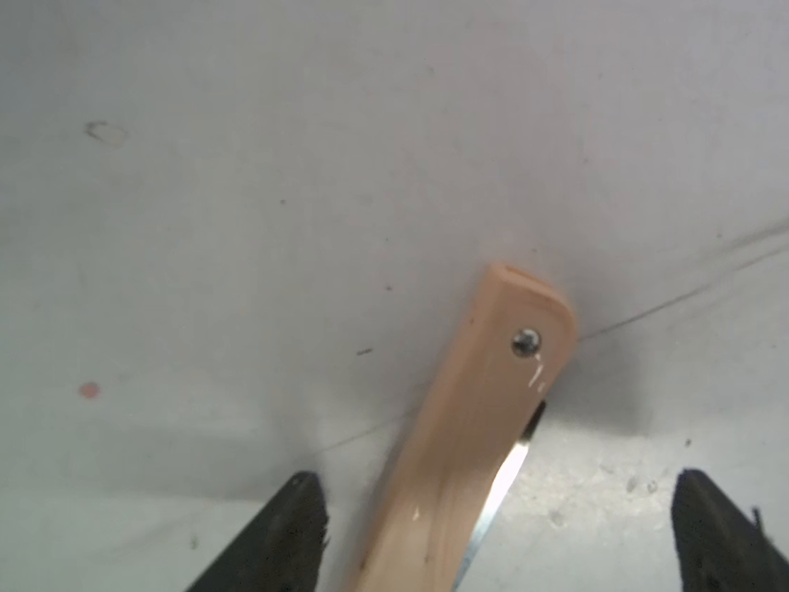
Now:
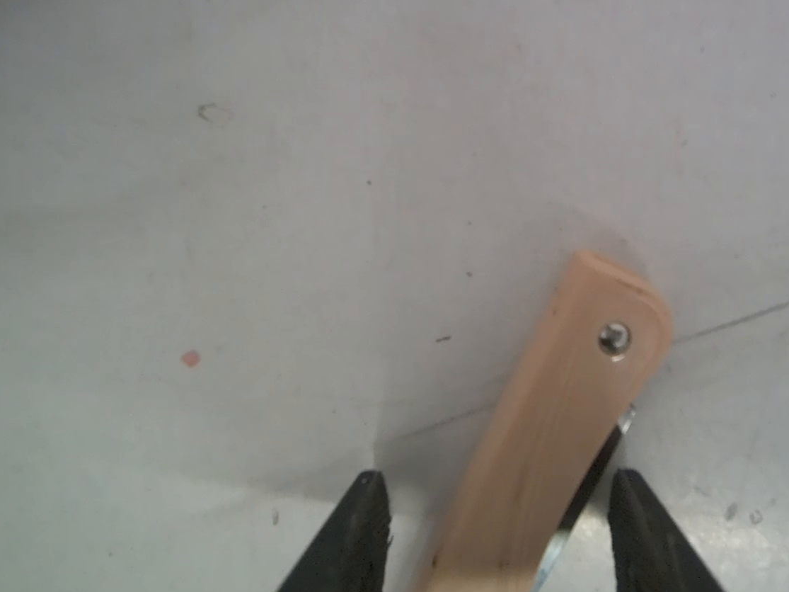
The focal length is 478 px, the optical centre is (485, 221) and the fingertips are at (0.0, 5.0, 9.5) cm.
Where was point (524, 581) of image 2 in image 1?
[449, 571]
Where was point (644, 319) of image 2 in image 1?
[552, 323]
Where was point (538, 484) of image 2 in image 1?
[459, 480]
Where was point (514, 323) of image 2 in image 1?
[432, 333]
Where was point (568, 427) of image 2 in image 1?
[486, 424]
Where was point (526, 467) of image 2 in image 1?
[448, 466]
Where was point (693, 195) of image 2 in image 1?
[593, 208]
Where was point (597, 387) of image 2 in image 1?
[512, 387]
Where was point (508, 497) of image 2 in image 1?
[432, 496]
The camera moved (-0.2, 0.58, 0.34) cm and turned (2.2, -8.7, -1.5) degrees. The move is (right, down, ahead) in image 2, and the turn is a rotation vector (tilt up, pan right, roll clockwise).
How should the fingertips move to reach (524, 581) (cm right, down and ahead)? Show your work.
Match in image 1: (449, 571)
Lens distortion: small
Corrected for the turn = (449, 571) rotated by (-2.2, 8.7, 1.5) degrees = (512, 599)
Parallax in y = 599 - 581 = 18 px
Pixels from centre = 599 - 221 = 378 px
Depth = (focal length × move down - pixels from centre × move ahead) / parallax = (478 × 0.58 - 378 × 0.34) / 18 = (277.24 - 128.52) / 18 = 148.72 / 18 = 8.3 cm
Right of the camera ≈ 0.7 cm
Down from the camera ≈ 5.9 cm
From the fingertips = (right, down, depth) - fingertips = (0.7, 5.9, 8.3) - (0.0, 5.0, 9.5) = (0.7, 0.9, -1.2) cm
Between the fingers? yes
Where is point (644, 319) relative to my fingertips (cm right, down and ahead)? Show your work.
Match in image 1: (552, 323)
Lens distortion: small
Corrected for the turn = (552, 323) rotated by (-2.2, 8.7, 1.5) degrees = (626, 349)
Parallax in y = 349 - 319 = 30 px
Pixels from centre = 349 - 221 = 128 px
Depth = (focal length × move down - pixels from centre × move ahead) / parallax = (478 × 0.58 - 128 × 0.34) / 30 = (277.24 - 43.52) / 30 = 233.72 / 30 = 7.8 cm
Right of the camera = (x - centre x) × depth / focal length = (644 - 485) × 7.8 / 478 = 2.6 cm
Down from the camera = (y - centre y) × depth / focal length = (319 - 221) × 7.8 / 478 = 1.6 cm
From the fingertips = (right, down, depth) - fingertips = (2.6, 1.6, 7.8) - (0.0, 5.0, 9.5) = (2.6, -3.4, -1.7) cm
Between the fingers? no
